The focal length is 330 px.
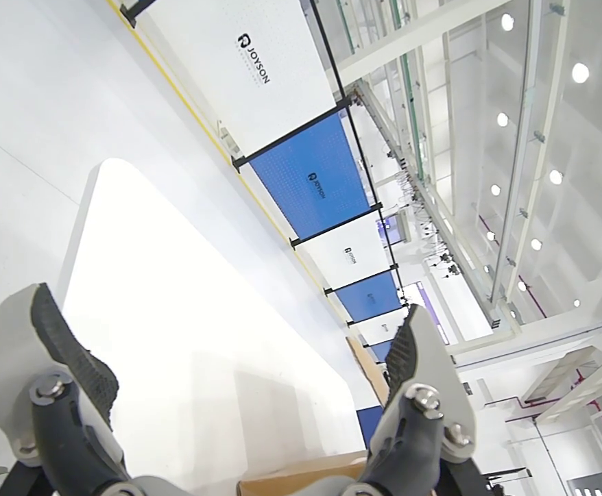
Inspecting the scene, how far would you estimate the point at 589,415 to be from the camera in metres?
7.312

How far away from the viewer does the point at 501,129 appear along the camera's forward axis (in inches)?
219.62

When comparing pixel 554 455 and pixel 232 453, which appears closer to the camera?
pixel 232 453

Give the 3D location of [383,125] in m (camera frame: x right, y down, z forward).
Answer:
(1.581, -2.383, 7.091)

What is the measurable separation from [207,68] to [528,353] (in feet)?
22.235

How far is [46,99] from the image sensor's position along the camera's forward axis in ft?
3.762

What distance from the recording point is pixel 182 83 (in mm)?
2568

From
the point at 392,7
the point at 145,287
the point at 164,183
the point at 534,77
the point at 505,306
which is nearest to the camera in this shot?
the point at 145,287

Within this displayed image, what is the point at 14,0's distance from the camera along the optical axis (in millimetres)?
1165

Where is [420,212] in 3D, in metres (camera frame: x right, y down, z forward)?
(2.257, -0.652, 6.862)

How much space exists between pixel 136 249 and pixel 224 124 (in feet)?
9.380

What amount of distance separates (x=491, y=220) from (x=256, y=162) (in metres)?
5.415

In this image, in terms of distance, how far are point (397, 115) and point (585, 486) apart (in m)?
8.334

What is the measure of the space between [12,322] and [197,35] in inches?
110.48

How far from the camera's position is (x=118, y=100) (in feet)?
5.400

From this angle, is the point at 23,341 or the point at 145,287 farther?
the point at 145,287

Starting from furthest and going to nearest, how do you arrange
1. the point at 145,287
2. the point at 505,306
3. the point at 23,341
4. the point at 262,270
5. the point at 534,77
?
the point at 505,306
the point at 534,77
the point at 262,270
the point at 145,287
the point at 23,341

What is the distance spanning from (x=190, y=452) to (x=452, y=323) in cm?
724.6

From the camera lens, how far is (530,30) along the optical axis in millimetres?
3756

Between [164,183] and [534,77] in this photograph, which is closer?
[164,183]

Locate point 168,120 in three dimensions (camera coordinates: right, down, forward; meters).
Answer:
(-0.854, -0.836, 2.121)

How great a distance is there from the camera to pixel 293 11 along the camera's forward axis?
7.766 ft

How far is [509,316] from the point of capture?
6.545m
